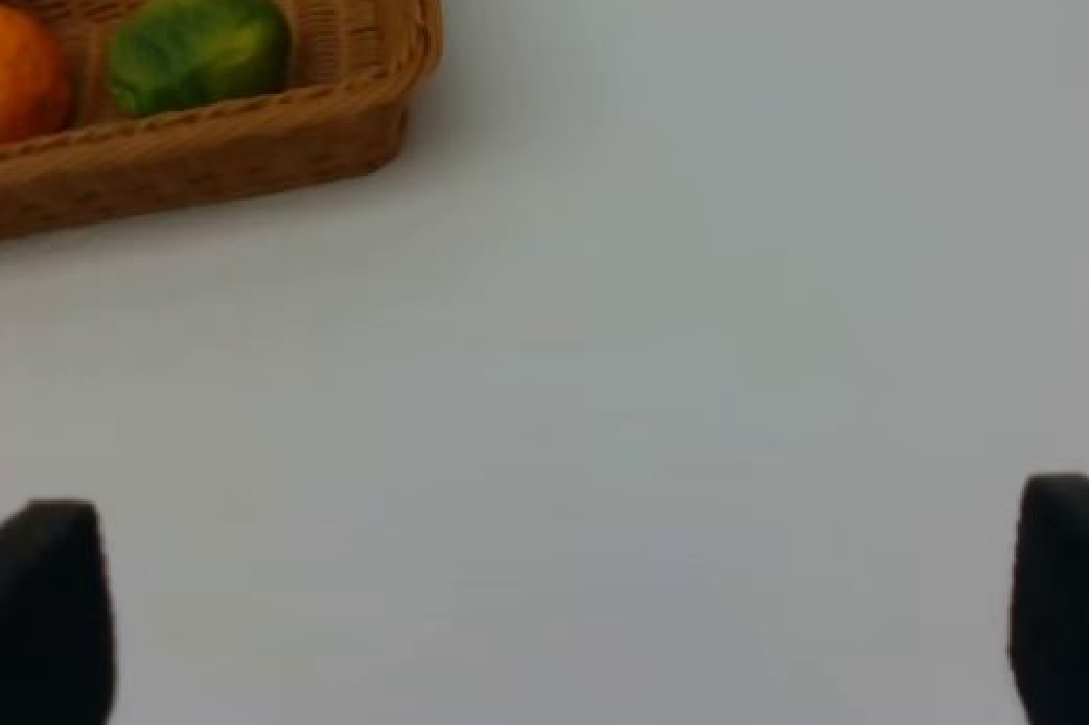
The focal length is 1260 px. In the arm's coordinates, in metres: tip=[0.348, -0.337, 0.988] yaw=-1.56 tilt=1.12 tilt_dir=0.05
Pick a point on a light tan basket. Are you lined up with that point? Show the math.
Light tan basket: at (224, 153)
Where the gripper would land, going straight down: below the image
Gap right in the image ≈ -0.145 m
Gap up in the image ≈ 0.312 m
Image right, in the arm's axes = (cos(yaw), sin(yaw)) = (cos(-1.56), sin(-1.56)) = (0.011, -1.000)
Image up, in the arm's axes = (-sin(yaw), cos(yaw)) = (1.000, 0.011)
Move = gap right × image right + gap up × image up = -0.145 × (0.011, -1.000) + 0.312 × (1.000, 0.011) = (0.310, 0.148) m
New position = tip + move = (0.348, -0.337) + (0.310, 0.148) = (0.658, -0.189) m
Length of the move = √(0.310² + 0.148²) = 0.344 m
Lined up (within 0.02 m)? 0.344 ≥ 0.02, so no
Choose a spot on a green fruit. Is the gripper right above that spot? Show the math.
Green fruit: at (199, 47)
Where the gripper would land, going straight down: below the image
Gap right in the image ≈ -0.155 m
Gap up in the image ≈ 0.353 m
Image right, in the arm's axes = (cos(yaw), sin(yaw)) = (cos(-1.56), sin(-1.56)) = (0.011, -1.000)
Image up, in the arm's axes = (-sin(yaw), cos(yaw)) = (1.000, 0.011)
Move = gap right × image right + gap up × image up = -0.155 × (0.011, -1.000) + 0.353 × (1.000, 0.011) = (0.351, 0.159) m
New position = tip + move = (0.348, -0.337) + (0.351, 0.159) = (0.699, -0.178) m
Length of the move = √(0.351² + 0.159²) = 0.385 m
Lined up (within 0.02 m)? 0.385 ≥ 0.02, so no
